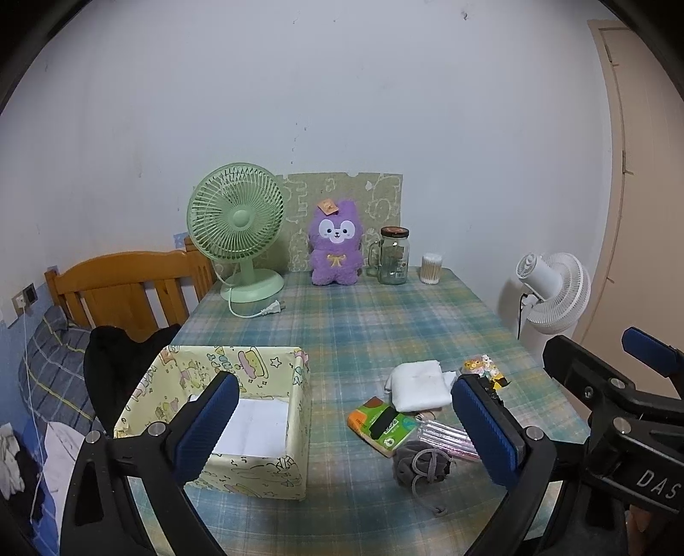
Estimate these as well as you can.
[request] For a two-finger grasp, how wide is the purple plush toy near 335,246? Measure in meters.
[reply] 0.132 meters
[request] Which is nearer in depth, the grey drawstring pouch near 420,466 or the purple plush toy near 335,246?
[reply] the grey drawstring pouch
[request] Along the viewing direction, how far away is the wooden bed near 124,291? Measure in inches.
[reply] 27.6 inches
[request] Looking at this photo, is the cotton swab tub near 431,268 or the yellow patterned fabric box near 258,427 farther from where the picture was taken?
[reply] the cotton swab tub
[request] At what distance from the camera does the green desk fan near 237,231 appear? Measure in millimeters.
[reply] 492 millimeters
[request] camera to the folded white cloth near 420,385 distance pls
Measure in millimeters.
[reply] 327 millimeters
